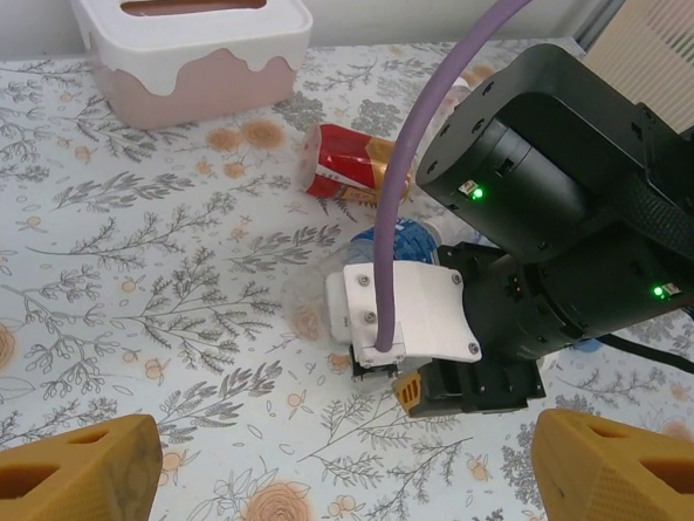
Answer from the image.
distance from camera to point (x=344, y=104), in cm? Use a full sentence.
In this image, the depth of point (x=344, y=104) is roughly 52.1 centimeters.
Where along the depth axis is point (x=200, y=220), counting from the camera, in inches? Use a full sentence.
From where the picture was taken, point (x=200, y=220) is about 15.2 inches away.
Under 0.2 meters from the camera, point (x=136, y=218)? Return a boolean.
false
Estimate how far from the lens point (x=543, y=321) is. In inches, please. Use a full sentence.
The estimated depth of point (x=543, y=321) from the camera is 8.6 inches.
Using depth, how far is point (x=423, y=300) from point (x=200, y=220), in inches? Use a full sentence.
The 3D distance between point (x=423, y=300) and point (x=200, y=220) comes to 8.8 inches.
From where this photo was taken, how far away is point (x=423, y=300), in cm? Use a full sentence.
Point (x=423, y=300) lies at roughly 24.4 centimeters from the camera.
